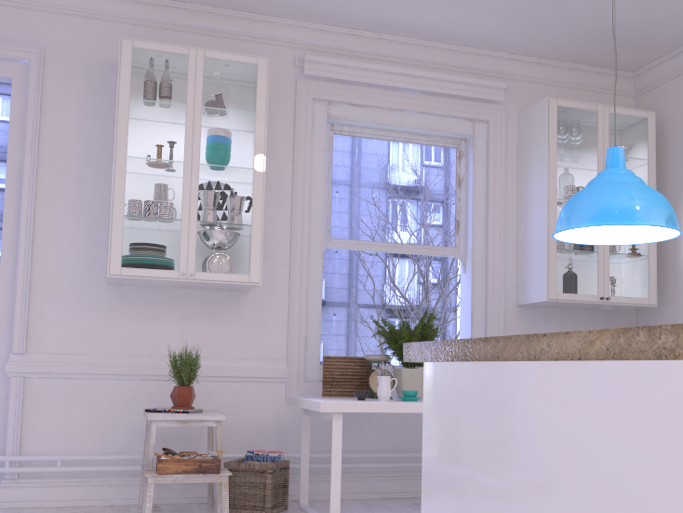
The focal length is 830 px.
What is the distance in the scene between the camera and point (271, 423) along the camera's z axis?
4.92m

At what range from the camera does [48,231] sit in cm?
471

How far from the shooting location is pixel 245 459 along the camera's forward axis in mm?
4585

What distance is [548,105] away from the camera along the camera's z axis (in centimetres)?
539

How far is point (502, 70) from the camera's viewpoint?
565 centimetres

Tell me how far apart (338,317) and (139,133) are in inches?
173

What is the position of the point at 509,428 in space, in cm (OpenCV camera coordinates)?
(29, 30, 140)

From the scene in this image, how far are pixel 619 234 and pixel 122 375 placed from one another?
2808mm

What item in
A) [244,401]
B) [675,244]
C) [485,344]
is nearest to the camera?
[485,344]

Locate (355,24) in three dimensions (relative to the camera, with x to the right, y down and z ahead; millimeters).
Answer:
(92, -1449, 5244)

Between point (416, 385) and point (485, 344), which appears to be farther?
point (416, 385)

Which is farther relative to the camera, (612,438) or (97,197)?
(97,197)

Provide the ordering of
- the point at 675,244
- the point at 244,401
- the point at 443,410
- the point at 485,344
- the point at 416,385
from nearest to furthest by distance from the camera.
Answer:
the point at 485,344 → the point at 443,410 → the point at 416,385 → the point at 244,401 → the point at 675,244

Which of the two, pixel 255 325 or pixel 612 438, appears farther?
pixel 255 325

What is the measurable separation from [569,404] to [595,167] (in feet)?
14.3

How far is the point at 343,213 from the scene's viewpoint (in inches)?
211

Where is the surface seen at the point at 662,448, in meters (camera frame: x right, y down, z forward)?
(0.40, 0.24, 1.02)

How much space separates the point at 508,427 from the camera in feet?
4.62

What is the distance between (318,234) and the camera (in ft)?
17.0

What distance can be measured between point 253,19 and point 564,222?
251cm

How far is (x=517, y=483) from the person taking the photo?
1363 mm

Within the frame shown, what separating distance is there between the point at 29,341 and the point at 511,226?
3.09m

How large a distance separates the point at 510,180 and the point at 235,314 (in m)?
2.07
